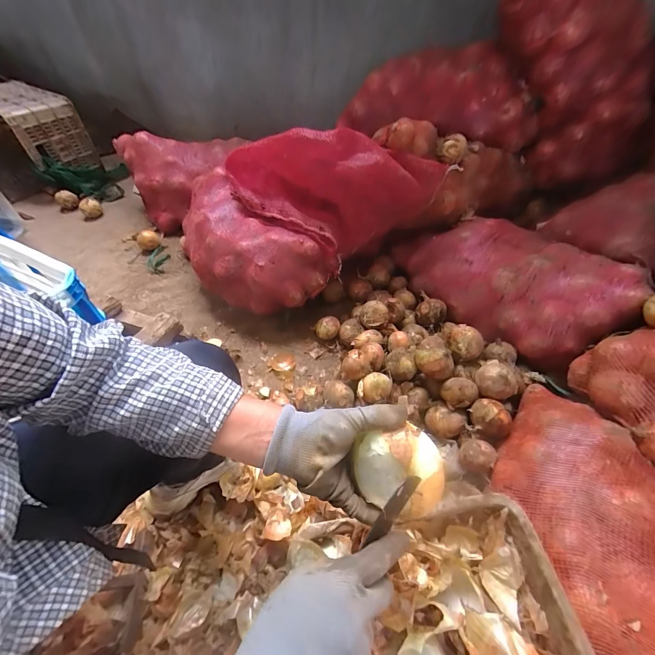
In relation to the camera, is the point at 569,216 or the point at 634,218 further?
the point at 569,216

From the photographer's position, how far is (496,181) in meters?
1.161

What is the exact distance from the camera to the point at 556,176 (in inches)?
47.30

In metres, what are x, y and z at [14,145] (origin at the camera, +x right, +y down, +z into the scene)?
(-1.438, -0.835, 1.412)

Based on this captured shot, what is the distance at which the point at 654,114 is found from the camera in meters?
0.941

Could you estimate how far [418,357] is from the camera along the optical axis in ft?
2.676

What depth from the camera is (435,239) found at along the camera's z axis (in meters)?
1.110

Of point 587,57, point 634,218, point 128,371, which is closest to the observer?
point 128,371

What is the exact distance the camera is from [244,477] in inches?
27.70

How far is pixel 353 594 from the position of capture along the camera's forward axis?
232mm

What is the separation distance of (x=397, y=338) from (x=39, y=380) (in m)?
0.808

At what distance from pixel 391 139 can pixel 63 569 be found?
3.843 feet

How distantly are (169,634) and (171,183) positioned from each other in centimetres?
147.5

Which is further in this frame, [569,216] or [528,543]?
[569,216]

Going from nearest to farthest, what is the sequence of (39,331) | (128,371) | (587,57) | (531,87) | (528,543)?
(39,331)
(128,371)
(528,543)
(587,57)
(531,87)

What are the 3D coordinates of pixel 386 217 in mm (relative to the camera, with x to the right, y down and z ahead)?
(209, -392, 1094)

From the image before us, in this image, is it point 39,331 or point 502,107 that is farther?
point 502,107

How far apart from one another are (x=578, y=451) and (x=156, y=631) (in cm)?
87.3

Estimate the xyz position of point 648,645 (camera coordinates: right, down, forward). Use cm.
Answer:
(44.2, 43.9, 42.4)

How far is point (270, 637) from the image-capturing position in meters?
0.222

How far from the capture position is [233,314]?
112.1 cm

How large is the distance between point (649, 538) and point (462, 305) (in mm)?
661

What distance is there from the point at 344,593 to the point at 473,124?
1.456 meters
